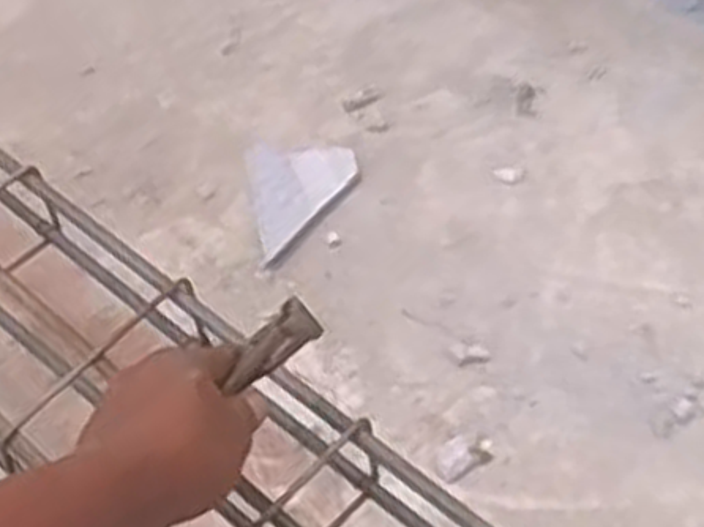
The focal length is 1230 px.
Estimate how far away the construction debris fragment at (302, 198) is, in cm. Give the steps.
Edge pixels: (264, 143), (264, 268)
Actual span ≈ 11.6 cm
Span in pixels = 268 − 143 = 125 px
Depth = focal length × actual span ÷ span in pixels = 1230 × 11.6 ÷ 125 = 114.1 cm
